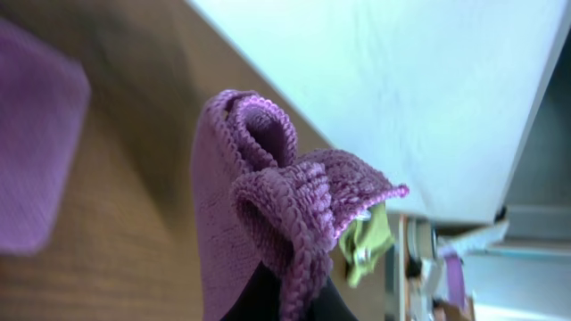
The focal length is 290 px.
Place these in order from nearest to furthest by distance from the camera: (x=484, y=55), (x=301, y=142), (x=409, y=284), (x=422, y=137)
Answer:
(x=484, y=55) → (x=301, y=142) → (x=422, y=137) → (x=409, y=284)

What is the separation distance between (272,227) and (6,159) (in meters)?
0.180

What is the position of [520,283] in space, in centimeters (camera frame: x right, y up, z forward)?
(205.9, -108.6, 253.4)

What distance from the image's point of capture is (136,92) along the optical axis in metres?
0.251

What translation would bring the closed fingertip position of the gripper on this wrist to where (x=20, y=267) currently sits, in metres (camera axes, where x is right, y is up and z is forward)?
(-0.164, -0.032, 0.082)

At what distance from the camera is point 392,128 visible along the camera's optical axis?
612 mm

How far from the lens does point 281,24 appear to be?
0.374 metres

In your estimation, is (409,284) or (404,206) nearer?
(404,206)

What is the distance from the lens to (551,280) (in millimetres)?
2440

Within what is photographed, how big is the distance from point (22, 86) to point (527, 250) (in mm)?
2555

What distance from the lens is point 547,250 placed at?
187.0cm

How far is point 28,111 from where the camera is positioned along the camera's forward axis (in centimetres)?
17.9

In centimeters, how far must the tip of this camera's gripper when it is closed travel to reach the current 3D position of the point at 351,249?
56.4

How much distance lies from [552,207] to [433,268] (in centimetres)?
74.1

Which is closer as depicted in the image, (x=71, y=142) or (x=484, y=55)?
(x=71, y=142)

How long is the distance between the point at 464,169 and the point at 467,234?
30.88 inches

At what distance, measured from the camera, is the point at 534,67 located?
1.365ft

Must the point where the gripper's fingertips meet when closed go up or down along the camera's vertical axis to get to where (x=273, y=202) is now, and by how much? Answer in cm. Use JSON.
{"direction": "up", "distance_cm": 2.2}

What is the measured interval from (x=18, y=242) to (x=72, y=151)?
0.065 meters

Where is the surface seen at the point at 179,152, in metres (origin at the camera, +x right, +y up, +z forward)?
(-0.107, 0.009, 0.286)

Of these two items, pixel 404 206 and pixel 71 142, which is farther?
pixel 404 206

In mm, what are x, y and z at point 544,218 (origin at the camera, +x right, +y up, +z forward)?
(1436, -318, 1602)

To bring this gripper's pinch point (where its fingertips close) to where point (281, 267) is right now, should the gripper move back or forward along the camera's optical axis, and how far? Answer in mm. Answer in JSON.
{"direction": "back", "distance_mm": 18}

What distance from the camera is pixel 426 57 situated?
1.361ft

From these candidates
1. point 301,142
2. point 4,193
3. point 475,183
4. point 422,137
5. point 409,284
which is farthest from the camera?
point 409,284

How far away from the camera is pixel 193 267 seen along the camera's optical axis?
0.956 feet

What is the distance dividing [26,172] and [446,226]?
160.5 cm
